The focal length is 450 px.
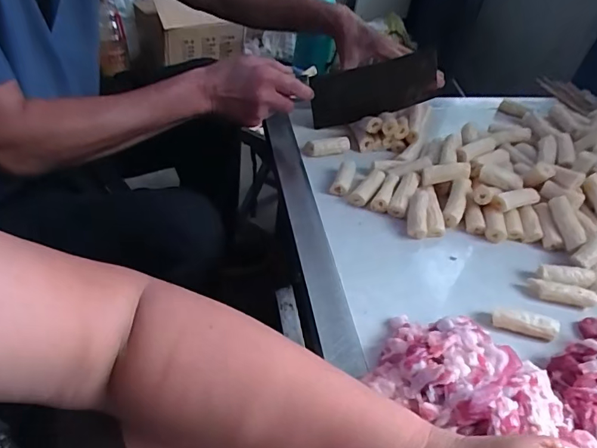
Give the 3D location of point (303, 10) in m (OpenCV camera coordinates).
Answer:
(0.006, -0.294, 0.685)

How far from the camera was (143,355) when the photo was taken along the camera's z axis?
0.259m

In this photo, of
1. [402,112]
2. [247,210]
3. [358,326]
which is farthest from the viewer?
[247,210]

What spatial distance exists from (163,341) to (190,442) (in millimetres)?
70

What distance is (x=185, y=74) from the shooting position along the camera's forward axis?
1.906 feet

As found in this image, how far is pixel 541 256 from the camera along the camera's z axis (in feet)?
1.742

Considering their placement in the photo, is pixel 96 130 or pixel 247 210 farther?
pixel 247 210

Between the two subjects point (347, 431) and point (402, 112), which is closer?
point (347, 431)

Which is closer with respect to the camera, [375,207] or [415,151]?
[375,207]

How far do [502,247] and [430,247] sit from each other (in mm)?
83

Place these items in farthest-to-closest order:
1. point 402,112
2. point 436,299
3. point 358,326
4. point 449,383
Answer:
1. point 402,112
2. point 436,299
3. point 358,326
4. point 449,383

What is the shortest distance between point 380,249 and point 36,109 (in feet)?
1.367

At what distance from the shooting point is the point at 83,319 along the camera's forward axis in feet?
0.813

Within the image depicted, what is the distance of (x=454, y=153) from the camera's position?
23.94 inches

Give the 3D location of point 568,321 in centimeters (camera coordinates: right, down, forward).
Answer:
(27.7, 10.3, 47.0)

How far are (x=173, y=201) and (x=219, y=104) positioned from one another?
13.8 centimetres

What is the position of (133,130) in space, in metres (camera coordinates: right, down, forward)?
(-0.199, -0.109, 0.557)

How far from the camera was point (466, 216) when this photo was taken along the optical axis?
0.557 meters

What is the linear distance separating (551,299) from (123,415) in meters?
0.431

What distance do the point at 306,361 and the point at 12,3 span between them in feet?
1.737

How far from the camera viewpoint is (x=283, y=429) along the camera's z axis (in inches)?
9.46

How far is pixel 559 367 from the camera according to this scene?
1.331ft

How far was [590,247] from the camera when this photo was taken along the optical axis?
514mm
